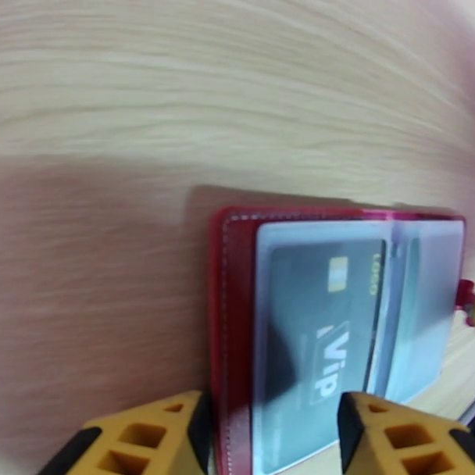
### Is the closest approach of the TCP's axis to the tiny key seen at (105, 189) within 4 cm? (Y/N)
This image doesn't seem to have a tiny key in it.

